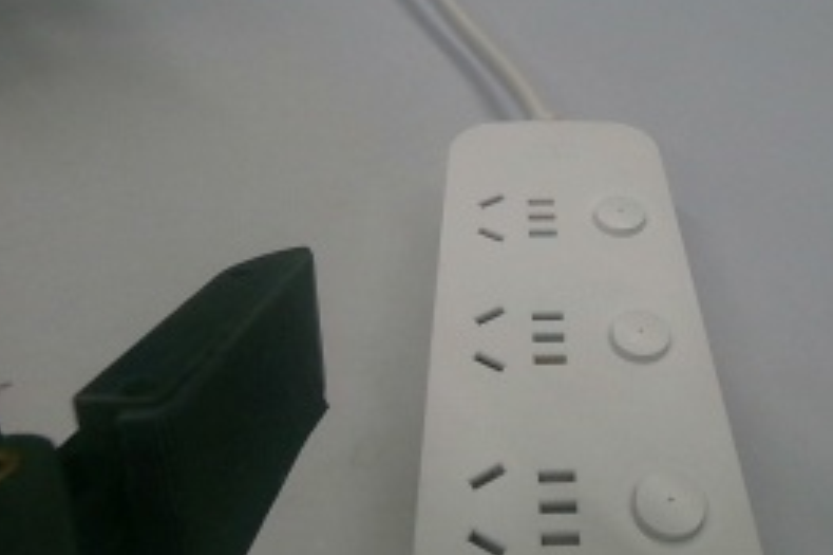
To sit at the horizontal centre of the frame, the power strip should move left.
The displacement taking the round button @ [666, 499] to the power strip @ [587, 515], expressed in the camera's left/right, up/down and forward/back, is 1.6 centimeters left, 0.3 centimeters down and 0.1 centimeters back.
